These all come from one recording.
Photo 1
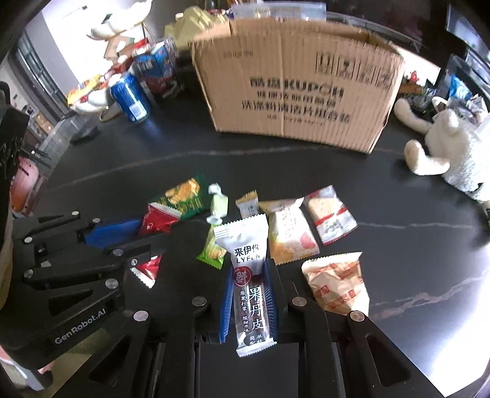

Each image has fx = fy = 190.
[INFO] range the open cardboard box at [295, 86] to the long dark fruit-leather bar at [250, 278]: 7.6 in
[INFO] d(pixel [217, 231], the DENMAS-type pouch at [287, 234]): 3.6 in
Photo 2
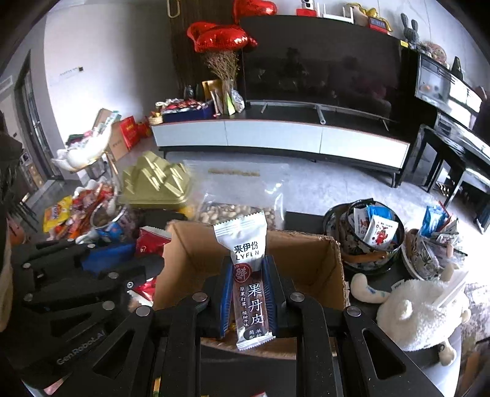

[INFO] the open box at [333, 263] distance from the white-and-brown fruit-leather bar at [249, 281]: 5.8 in
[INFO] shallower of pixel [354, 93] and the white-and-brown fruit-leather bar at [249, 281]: the white-and-brown fruit-leather bar at [249, 281]
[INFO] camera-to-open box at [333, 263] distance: 8.4 in
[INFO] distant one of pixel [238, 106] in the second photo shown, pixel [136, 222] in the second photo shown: pixel [238, 106] in the second photo shown
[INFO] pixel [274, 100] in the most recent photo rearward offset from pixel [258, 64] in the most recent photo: 7.6 in
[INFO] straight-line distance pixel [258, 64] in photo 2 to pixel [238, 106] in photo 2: 14.6 in
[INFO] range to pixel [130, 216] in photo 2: 13.2 in
